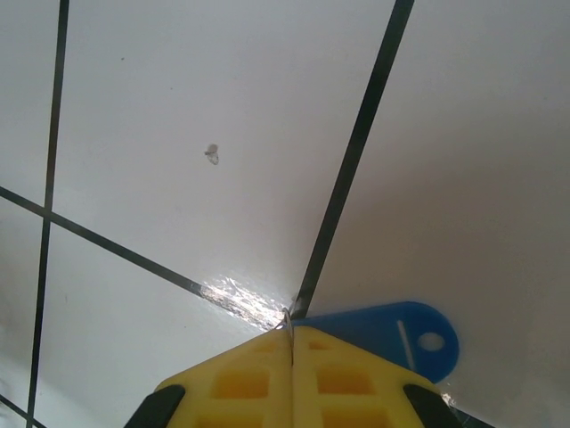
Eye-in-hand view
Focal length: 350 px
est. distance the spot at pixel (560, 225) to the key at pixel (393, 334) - 4.5 cm.
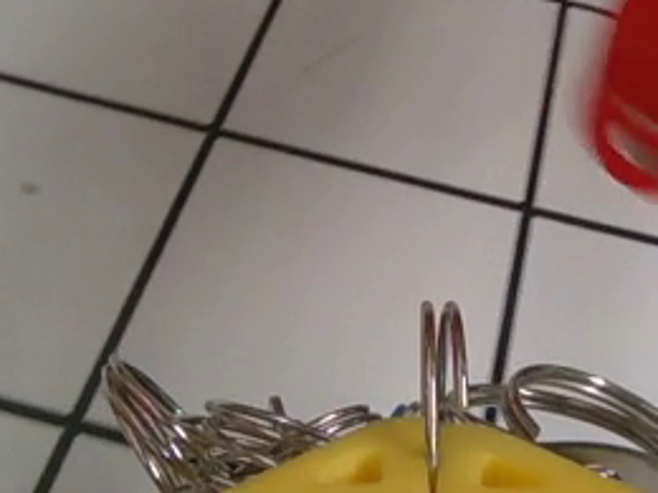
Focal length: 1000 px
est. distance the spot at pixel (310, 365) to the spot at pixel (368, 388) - 1.7 cm.
